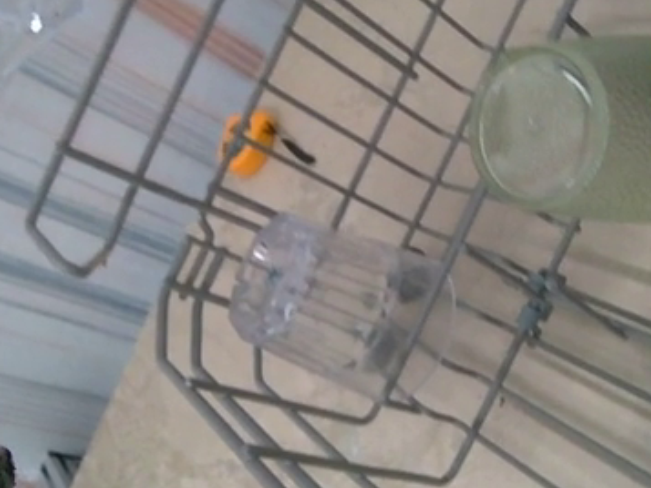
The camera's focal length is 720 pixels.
the depth at the point at (103, 19)? (Unit: millimeters) About 695 millimetres.
the depth at the point at (287, 79)? (Unit: millimeters) About 676 millimetres.
the depth at the point at (73, 474)? (Unit: millimeters) About 754 millimetres.
the depth at the point at (132, 40)? (Unit: millimeters) About 714 millimetres.
the depth at the point at (343, 417)? (Unit: millimeters) About 382 millimetres.
